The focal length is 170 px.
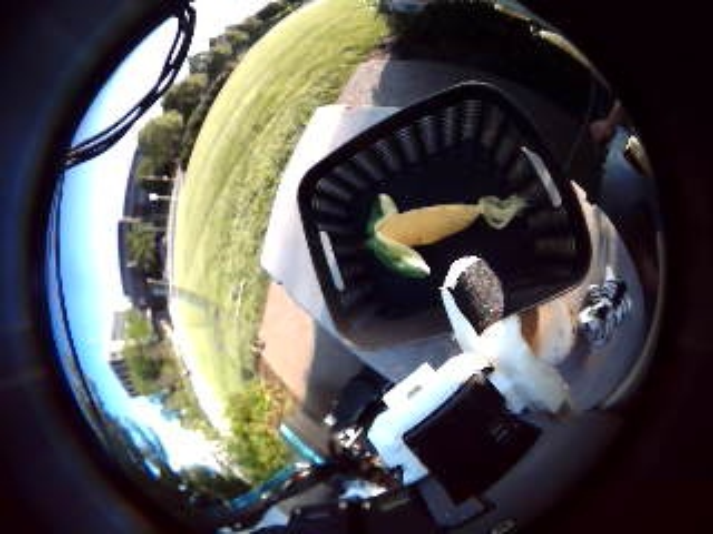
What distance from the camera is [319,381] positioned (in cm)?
127.5

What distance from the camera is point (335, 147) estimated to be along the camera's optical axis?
0.397 metres

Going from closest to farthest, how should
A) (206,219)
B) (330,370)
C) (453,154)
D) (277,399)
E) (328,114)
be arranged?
(453,154)
(328,114)
(330,370)
(277,399)
(206,219)

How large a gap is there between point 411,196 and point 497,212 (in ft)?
0.537

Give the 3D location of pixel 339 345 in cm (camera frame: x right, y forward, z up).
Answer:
(-11.9, 112.6, -58.5)

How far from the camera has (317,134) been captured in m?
0.424

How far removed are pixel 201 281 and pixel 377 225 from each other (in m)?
4.172

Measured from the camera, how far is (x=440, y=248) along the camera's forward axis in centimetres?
29.7

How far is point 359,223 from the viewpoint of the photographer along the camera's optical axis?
370 mm

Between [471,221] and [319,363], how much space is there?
143.0 centimetres

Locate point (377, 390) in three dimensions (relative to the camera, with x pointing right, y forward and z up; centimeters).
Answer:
(8.7, 60.0, -53.0)

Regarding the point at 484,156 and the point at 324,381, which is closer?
the point at 484,156

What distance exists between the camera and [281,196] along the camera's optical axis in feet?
1.633

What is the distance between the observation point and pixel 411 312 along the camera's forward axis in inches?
12.06

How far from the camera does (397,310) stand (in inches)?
13.10

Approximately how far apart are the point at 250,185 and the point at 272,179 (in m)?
0.473

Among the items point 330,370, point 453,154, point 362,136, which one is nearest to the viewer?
point 362,136

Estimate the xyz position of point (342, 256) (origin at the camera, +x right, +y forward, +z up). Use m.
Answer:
(-0.027, 0.311, 0.012)

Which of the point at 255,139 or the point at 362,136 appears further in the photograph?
the point at 255,139

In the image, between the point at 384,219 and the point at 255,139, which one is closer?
the point at 384,219

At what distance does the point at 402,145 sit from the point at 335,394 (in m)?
1.651

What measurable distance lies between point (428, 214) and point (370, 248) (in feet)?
0.391

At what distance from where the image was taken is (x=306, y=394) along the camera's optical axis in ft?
4.586
